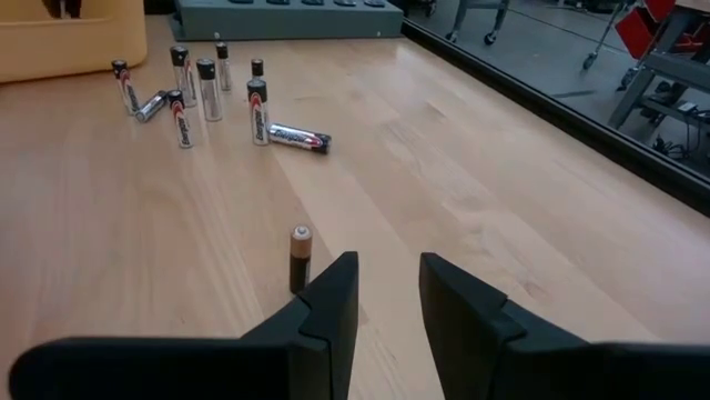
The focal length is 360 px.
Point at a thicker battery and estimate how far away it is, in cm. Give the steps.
Location: (179, 51)
Edges: (178, 46), (190, 107)
Size in pixels = √((190 - 178)² + (107 - 46)²) = 62 px
Real size ≈ 5.2 cm
Depth = focal length · real size / size in pixels = 360 · 5.2 / 62 = 30.2 cm
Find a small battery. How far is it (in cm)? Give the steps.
Location: (122, 73)
Edges: (118, 60), (134, 113)
Size in pixels = √((134 - 118)² + (113 - 60)²) = 55 px
Real size ≈ 4.3 cm
Depth = focal length · real size / size in pixels = 360 · 4.3 / 55 = 28.1 cm
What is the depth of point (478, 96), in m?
0.43
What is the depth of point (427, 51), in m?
0.54
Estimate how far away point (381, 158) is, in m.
0.30
